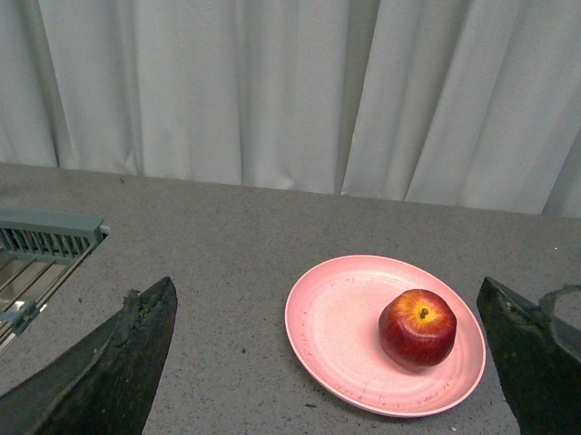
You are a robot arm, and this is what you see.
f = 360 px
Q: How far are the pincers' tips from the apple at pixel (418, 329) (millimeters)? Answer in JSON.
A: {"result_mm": 298}
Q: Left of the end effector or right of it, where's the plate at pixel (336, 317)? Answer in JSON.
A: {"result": "right"}
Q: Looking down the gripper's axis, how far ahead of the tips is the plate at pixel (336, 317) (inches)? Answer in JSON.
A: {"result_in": 10.0}
